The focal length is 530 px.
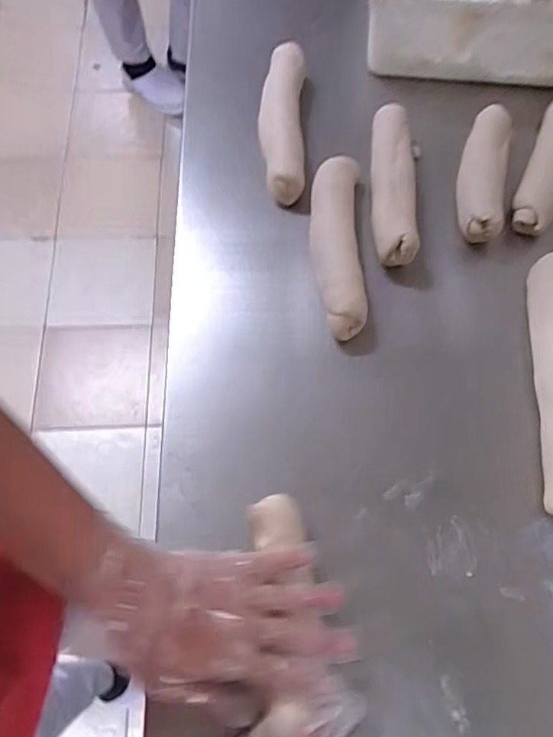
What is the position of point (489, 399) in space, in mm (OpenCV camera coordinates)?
(214, 31, 514)

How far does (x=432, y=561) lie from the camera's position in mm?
466

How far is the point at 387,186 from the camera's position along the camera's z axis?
62.3 centimetres

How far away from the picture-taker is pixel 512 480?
488mm

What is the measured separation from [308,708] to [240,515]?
0.563 ft

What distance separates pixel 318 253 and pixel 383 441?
0.211 m

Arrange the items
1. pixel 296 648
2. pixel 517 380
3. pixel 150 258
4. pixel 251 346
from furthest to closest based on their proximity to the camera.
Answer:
pixel 150 258
pixel 251 346
pixel 517 380
pixel 296 648

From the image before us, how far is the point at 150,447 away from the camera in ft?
4.682

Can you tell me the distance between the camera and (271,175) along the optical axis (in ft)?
2.077

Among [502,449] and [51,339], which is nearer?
[502,449]

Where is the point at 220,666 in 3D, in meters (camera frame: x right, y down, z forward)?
(-0.041, 0.218, 0.369)

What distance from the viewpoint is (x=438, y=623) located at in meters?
0.441

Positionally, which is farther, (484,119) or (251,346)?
(484,119)

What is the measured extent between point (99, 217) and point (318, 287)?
52.72 inches

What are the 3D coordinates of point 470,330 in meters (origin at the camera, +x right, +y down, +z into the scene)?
(0.207, -0.040, 0.554)

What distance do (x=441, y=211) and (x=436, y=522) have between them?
363 mm

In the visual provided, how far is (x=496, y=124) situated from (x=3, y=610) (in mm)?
790

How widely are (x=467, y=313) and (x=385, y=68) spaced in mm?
380

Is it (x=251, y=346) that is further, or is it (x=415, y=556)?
(x=251, y=346)

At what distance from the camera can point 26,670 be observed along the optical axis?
0.525 meters

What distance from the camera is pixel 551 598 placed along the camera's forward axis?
45.3 centimetres

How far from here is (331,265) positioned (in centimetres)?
55.4

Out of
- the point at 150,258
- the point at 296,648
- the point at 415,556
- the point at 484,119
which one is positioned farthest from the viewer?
the point at 150,258
